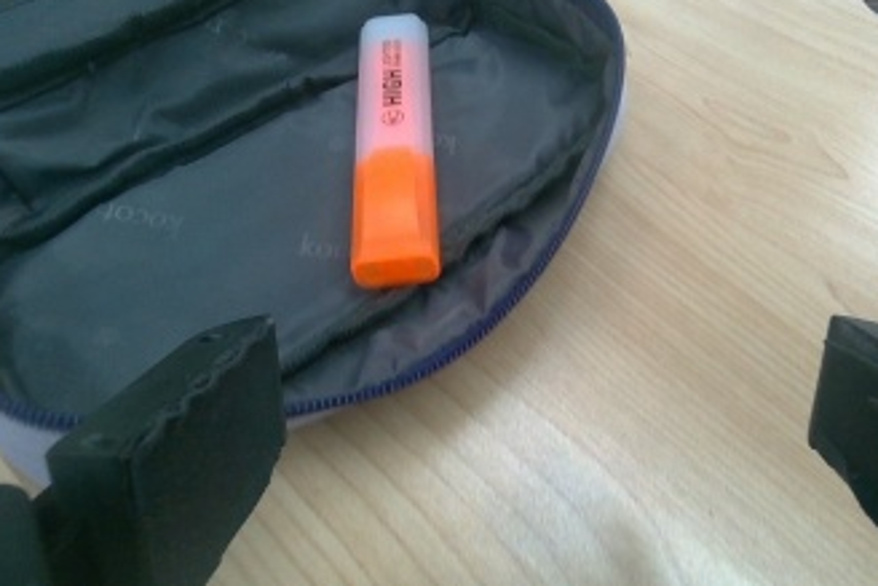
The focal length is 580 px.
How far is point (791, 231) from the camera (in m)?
0.197
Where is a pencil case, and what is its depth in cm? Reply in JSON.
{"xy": [143, 105], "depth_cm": 19.8}
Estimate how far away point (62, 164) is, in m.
0.185
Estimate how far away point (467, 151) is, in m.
0.200
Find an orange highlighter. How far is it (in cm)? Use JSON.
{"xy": [394, 255], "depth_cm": 15.5}
